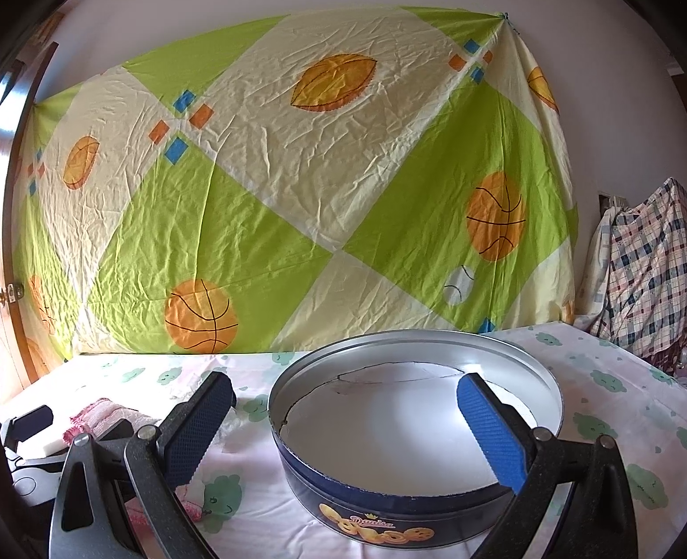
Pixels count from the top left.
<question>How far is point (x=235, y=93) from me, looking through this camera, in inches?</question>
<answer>13.9 inches from the camera.</answer>
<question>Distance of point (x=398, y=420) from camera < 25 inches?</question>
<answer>Yes</answer>
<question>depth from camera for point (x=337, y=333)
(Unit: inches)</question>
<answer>It's about 18.4 inches away.</answer>
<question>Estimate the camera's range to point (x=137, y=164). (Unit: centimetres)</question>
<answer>That's 35.7 centimetres.</answer>
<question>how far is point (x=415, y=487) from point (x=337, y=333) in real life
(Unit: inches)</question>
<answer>They're about 12.6 inches apart.</answer>
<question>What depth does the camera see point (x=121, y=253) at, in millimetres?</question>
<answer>381 millimetres.</answer>
